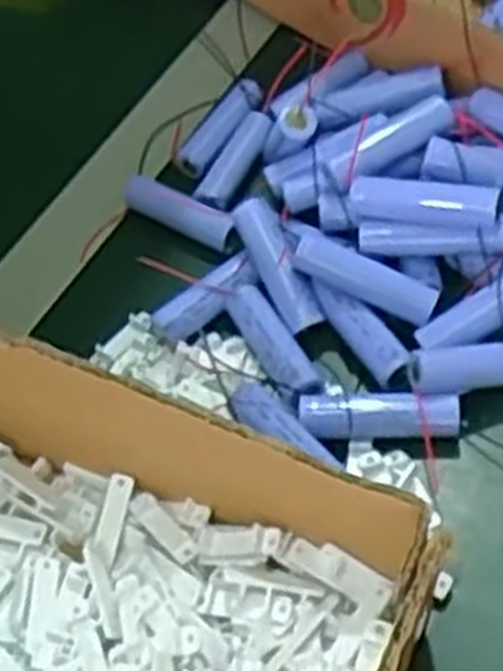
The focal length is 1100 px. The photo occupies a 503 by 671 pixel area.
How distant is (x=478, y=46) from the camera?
1.655 feet

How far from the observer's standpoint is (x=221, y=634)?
1.295 feet

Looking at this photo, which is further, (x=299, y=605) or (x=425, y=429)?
(x=425, y=429)

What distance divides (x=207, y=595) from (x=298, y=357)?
0.376ft

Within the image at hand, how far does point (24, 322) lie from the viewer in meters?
0.627

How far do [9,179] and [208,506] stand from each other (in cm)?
44.7

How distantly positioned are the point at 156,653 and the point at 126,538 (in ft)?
0.178

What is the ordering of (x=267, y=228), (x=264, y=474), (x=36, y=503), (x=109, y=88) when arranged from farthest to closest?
(x=109, y=88), (x=267, y=228), (x=36, y=503), (x=264, y=474)

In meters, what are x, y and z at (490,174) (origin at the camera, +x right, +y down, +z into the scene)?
(0.107, -0.072, 0.485)

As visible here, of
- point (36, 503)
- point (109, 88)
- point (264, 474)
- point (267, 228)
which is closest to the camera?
point (264, 474)

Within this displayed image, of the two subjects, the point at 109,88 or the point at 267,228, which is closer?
the point at 267,228

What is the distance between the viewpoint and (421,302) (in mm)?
480

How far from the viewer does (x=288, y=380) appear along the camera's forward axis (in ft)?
1.529

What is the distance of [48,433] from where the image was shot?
17.72 inches

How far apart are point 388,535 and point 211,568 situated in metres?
0.073

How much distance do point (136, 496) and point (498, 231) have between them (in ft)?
0.631

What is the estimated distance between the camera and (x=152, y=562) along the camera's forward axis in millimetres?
417

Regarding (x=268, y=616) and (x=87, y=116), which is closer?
(x=268, y=616)

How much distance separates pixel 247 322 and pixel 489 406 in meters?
0.112

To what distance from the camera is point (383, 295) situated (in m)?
0.483

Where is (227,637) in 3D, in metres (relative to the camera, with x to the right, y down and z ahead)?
(-0.008, 0.105, 0.393)

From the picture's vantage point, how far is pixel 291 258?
48.7 centimetres

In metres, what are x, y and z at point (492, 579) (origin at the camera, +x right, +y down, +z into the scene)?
(0.091, 0.091, 0.421)
